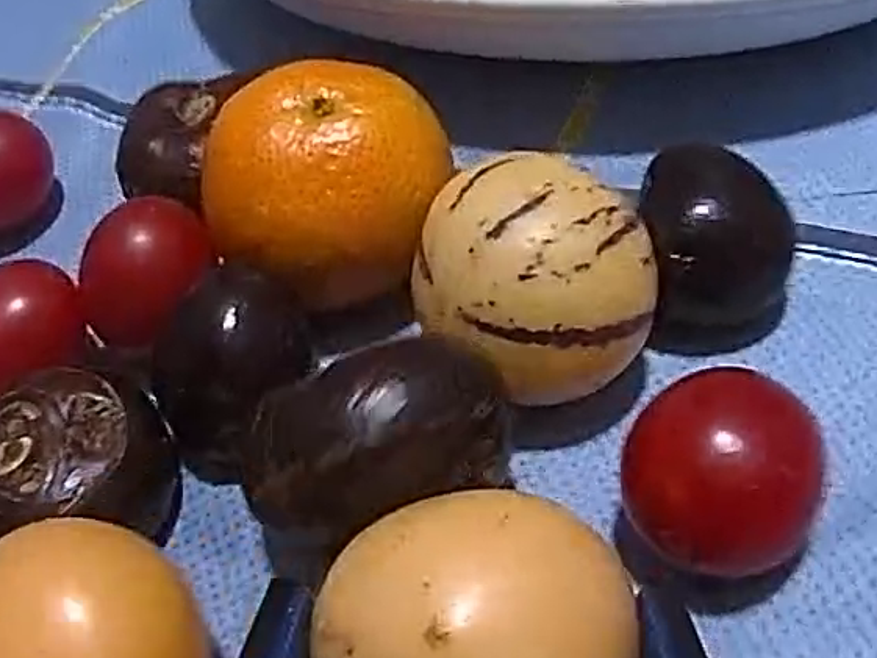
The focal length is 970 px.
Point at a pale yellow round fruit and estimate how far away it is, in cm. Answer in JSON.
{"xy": [474, 625], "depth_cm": 10.2}
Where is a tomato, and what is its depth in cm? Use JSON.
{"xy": [726, 457], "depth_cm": 12.4}
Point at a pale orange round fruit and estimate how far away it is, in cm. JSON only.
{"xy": [327, 160], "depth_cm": 15.7}
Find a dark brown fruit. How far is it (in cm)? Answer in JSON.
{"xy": [75, 443], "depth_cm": 14.6}
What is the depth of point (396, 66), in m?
0.232
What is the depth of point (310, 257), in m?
0.159
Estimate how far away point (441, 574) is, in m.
0.106
